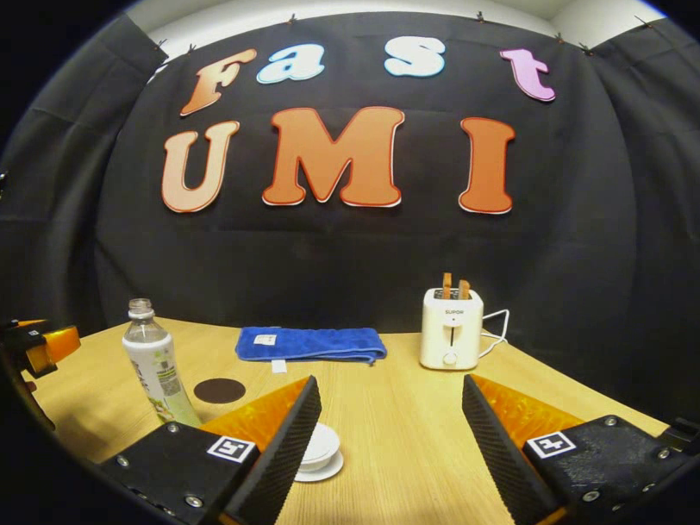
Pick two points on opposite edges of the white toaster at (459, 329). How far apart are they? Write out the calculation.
Real size ≈ 12.3 cm
Edge pixels: (421, 327), (482, 331)
Size in pixels = √((482 − 421)² + (331 − 327)²) = 61 px
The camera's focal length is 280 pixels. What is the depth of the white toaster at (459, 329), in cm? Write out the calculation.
Depth = focal length × real size / size in pixels = 280 × 12.3 / 61 = 56.5 cm
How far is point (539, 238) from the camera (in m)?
0.77
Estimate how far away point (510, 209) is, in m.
0.75
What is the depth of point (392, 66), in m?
0.65
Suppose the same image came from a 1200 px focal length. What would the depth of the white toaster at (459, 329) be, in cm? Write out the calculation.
Depth = focal length × real size / size in pixels = 1200 × 12.3 / 61 = 242.0 cm
